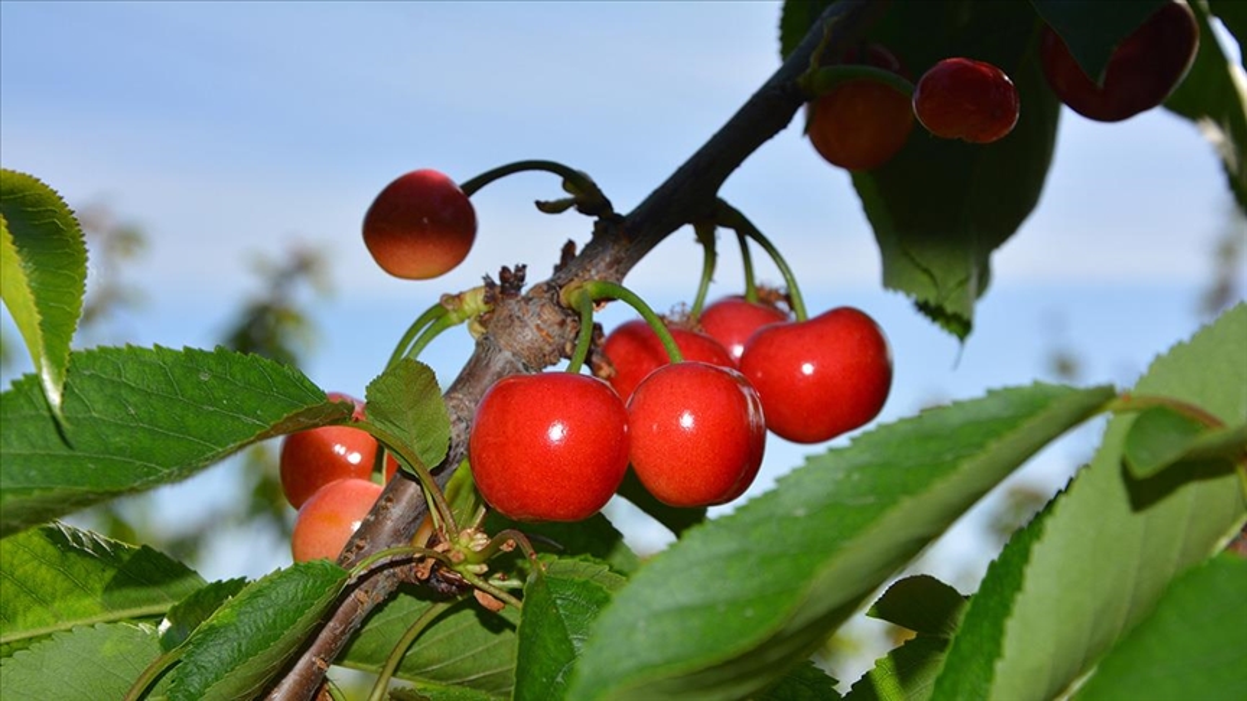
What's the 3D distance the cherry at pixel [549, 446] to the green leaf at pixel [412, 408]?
2.1 cm

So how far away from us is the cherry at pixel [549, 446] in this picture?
27.7 cm

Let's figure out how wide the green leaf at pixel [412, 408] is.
1.0 cm

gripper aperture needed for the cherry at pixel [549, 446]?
2.3 cm

